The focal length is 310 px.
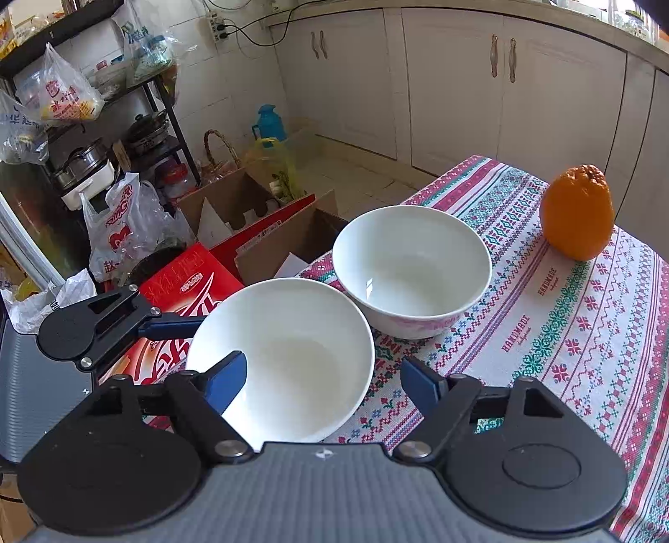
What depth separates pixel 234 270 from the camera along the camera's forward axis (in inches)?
26.14

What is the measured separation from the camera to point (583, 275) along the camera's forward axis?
0.218 metres

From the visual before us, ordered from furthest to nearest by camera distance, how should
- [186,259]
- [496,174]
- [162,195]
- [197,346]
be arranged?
[162,195] → [186,259] → [496,174] → [197,346]

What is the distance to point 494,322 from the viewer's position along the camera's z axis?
210mm

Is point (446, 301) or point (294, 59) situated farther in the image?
point (294, 59)

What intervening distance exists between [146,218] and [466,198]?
95.5cm

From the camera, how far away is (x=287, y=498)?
4.1cm

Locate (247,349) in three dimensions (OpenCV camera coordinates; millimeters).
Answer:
(-50, 41, 196)

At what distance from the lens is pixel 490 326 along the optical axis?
209 millimetres

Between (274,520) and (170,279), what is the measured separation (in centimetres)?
55.1

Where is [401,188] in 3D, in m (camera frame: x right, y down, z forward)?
(0.336, -0.425, 1.271)

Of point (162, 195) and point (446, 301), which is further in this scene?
point (162, 195)

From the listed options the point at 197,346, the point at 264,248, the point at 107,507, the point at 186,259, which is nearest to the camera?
the point at 107,507

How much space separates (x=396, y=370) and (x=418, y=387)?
92 millimetres

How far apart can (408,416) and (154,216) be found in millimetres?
996

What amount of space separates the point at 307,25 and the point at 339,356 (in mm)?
1461

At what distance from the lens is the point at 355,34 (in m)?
0.903

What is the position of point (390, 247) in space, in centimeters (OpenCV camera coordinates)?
(5.2, -3.0, 23.5)

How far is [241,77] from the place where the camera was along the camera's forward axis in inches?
49.85

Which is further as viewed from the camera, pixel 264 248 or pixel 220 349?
pixel 264 248

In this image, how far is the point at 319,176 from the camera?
1428 millimetres

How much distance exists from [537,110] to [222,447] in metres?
0.999

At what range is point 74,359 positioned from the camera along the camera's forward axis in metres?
0.133
